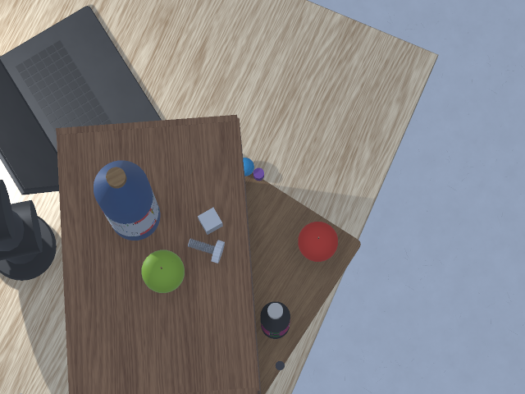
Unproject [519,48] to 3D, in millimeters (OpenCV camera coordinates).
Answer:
(684, -396, 3856)

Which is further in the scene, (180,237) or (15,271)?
(15,271)

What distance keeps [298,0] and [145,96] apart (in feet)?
1.297

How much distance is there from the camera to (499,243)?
12.301 ft

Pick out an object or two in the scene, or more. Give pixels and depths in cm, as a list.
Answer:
- laptop (61,94): 311.0 cm
- bolt (208,249): 247.8 cm

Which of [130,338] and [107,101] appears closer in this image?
[130,338]

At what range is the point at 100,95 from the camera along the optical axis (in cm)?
311.0

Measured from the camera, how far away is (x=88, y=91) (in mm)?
3112

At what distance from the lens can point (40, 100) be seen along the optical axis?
10.200ft

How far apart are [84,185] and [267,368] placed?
0.684m

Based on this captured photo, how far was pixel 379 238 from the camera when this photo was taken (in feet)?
12.318

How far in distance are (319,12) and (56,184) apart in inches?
26.96

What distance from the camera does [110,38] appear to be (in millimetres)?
3138

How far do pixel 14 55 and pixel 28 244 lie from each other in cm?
50.1

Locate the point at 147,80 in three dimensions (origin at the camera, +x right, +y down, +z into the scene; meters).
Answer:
(-0.249, -0.252, 3.129)

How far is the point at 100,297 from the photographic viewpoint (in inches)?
97.91

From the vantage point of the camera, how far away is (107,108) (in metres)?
3.104

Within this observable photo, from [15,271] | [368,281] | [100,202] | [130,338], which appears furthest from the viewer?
[368,281]
